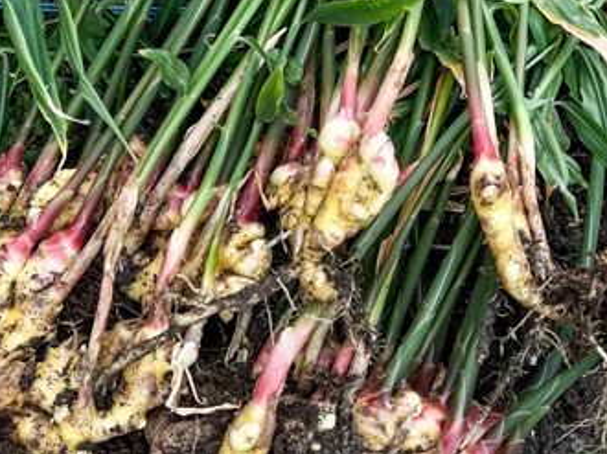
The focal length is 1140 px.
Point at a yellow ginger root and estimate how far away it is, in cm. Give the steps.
Pixel: (348, 210)
Endpoints: (304, 287), (387, 136)
Size in pixels = √((387 - 304)² + (287 - 136)²) = 172 px
True size ≈ 13.8 cm
Depth = focal length · true size / size in pixels = 1140 · 13.8 / 172 = 91.5 cm
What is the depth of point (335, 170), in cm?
93.1
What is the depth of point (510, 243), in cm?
92.1
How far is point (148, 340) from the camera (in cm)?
92.8
